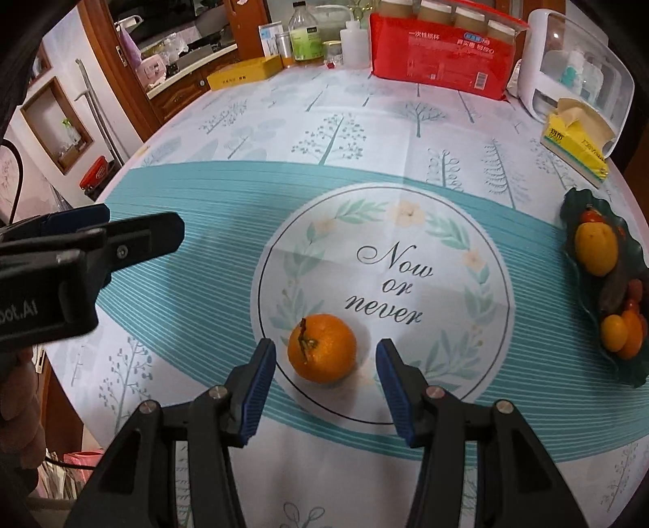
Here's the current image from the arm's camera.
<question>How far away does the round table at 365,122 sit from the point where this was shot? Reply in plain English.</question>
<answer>From where the picture was taken, the round table at 365,122 is about 27.4 cm away.</answer>
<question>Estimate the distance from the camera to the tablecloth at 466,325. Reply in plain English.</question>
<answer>The estimated depth of the tablecloth at 466,325 from the camera is 15.0 cm.</answer>
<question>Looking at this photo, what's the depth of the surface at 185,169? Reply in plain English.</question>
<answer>The range from the camera to the surface at 185,169 is 27.9 cm.</answer>
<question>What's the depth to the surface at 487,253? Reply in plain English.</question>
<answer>From where the picture was taken, the surface at 487,253 is about 17.2 cm away.</answer>
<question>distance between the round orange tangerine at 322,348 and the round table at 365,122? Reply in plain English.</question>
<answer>distance from the round orange tangerine at 322,348 to the round table at 365,122 is roughly 28.8 cm</answer>
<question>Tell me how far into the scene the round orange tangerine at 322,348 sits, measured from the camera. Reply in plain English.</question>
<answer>Seen from the camera, the round orange tangerine at 322,348 lies at a depth of 12.5 cm.</answer>
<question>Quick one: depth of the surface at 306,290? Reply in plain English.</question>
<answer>The surface at 306,290 has a depth from the camera of 17.6 cm.</answer>
